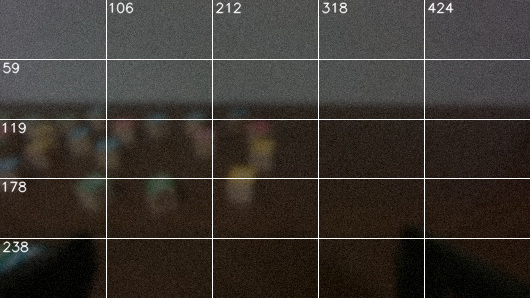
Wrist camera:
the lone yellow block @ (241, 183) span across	1.2 in
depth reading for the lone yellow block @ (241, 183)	13.7 in
